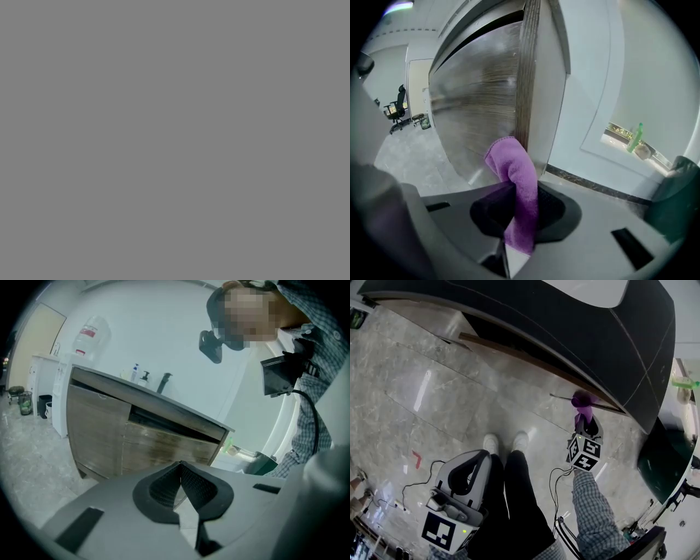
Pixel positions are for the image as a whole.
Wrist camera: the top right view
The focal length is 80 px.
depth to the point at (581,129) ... 45 centimetres
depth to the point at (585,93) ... 37 centimetres
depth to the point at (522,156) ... 10 centimetres
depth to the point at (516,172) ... 10 centimetres
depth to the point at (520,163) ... 10 centimetres
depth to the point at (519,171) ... 9 centimetres
